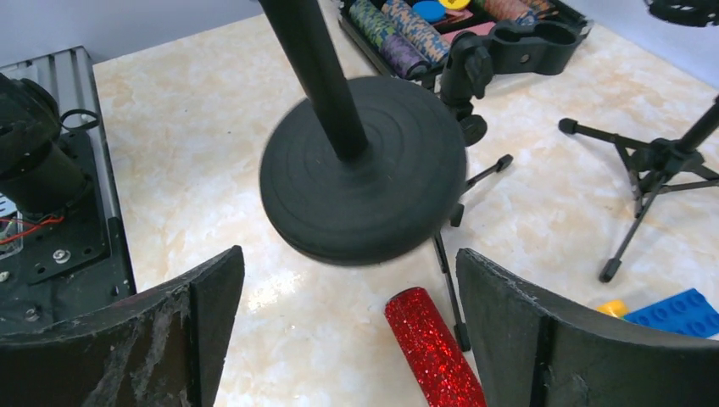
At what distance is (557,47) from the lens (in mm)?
205

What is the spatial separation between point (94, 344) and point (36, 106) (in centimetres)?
34.0

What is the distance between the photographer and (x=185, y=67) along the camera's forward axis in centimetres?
52.6

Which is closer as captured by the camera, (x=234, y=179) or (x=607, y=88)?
(x=234, y=179)

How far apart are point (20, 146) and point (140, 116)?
18.0 cm

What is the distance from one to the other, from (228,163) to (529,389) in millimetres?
393

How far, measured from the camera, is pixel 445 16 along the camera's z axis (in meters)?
0.542

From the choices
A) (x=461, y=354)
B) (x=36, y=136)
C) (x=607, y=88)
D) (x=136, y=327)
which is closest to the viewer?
(x=136, y=327)

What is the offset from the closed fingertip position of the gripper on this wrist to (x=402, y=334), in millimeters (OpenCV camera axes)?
(36, 76, 127)

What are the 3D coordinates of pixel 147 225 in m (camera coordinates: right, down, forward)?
(-0.218, 0.019, 0.373)

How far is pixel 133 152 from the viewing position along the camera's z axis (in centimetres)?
43.2

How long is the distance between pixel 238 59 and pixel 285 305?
38.4 cm

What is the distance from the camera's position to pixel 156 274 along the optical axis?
341mm

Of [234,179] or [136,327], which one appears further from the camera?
[234,179]

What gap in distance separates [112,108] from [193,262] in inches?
11.15

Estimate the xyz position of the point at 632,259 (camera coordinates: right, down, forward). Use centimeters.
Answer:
(25.0, 4.9, 33.3)

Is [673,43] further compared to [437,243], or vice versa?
[673,43]

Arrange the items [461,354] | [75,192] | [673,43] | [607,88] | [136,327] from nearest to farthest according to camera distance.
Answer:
[136,327]
[461,354]
[75,192]
[607,88]
[673,43]

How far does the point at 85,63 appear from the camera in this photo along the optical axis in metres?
0.539

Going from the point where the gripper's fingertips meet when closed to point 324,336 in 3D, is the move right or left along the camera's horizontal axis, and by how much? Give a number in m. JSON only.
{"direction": "left", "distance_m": 0.025}

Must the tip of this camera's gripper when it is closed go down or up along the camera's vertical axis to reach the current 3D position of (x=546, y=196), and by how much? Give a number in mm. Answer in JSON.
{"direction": "up", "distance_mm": 31}

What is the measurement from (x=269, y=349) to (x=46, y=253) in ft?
0.791

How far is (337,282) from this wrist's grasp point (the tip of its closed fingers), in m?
0.189

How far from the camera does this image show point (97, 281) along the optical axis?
335 millimetres

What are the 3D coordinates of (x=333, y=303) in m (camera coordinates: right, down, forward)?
(-0.023, 0.085, 0.320)

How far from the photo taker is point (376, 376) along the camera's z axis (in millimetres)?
285

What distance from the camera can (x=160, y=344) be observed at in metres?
0.085
